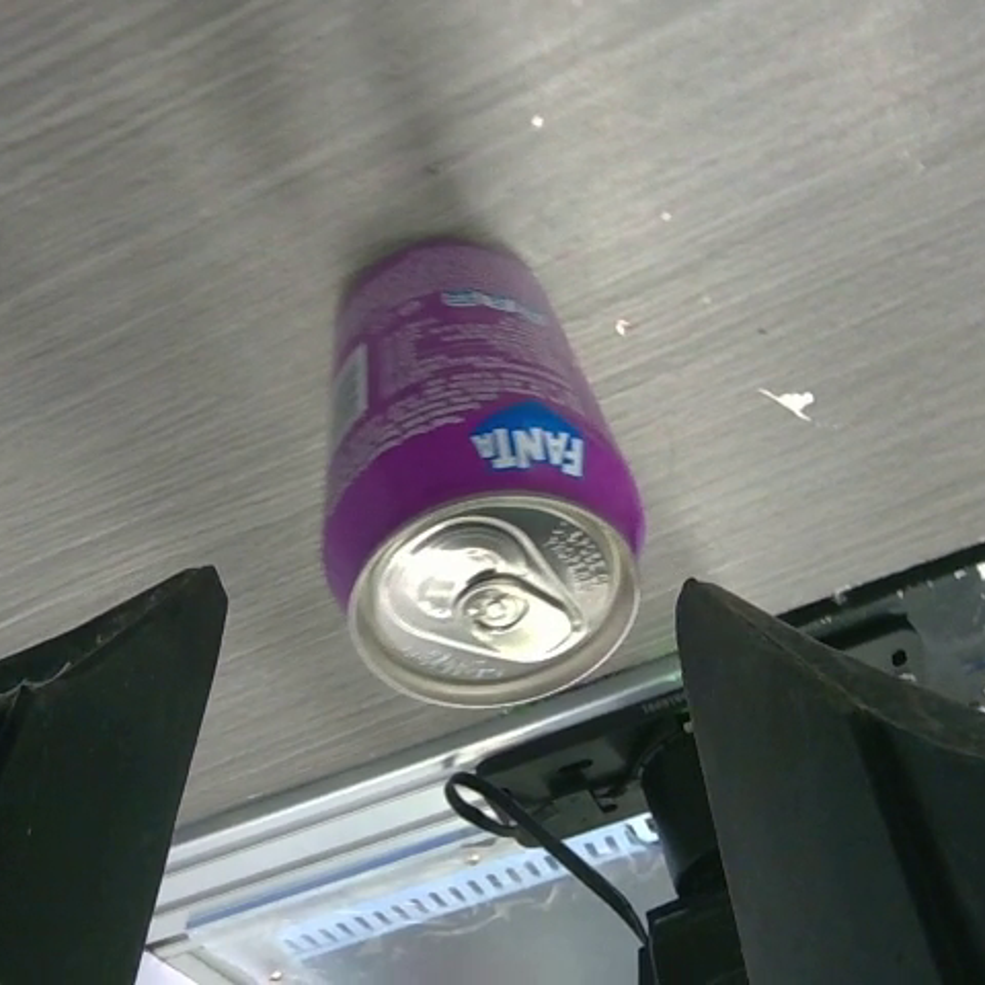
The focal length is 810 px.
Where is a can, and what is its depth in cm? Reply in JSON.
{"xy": [485, 503], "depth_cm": 13.6}
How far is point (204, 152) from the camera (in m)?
0.204
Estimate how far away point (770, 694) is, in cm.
10.5
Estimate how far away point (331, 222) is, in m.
0.217
